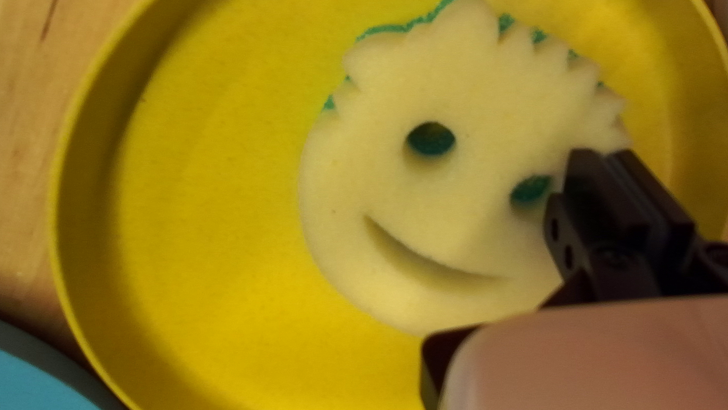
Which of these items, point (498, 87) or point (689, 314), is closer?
point (689, 314)

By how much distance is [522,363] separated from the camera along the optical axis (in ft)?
0.233

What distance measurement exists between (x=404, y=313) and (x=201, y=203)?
82 mm

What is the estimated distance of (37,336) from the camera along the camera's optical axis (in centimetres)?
21.5

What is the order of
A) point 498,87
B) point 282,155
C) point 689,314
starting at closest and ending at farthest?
point 689,314 < point 498,87 < point 282,155

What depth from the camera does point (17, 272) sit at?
0.656 ft

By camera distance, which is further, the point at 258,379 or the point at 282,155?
the point at 258,379

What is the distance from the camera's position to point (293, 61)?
6.87 inches

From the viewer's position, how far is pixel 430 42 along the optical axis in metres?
0.138

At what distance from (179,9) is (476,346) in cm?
13.0

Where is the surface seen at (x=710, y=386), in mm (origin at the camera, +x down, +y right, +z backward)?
(22, 43, -65)

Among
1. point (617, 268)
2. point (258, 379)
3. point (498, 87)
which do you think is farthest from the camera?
point (258, 379)

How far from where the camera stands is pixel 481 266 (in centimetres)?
16.5

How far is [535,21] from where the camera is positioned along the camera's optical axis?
180 millimetres

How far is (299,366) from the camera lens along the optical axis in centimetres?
24.2

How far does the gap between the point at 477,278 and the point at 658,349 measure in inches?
3.95

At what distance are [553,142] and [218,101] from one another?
0.106 meters

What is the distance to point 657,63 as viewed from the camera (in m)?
0.193

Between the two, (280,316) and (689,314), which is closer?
(689,314)

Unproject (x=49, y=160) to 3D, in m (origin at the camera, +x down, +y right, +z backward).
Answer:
(-0.015, -0.104, -0.181)

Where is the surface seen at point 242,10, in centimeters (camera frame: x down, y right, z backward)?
(-5.9, -3.7, -16.5)

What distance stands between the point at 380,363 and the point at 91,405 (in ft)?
0.387

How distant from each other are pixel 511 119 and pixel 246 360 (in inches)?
6.13
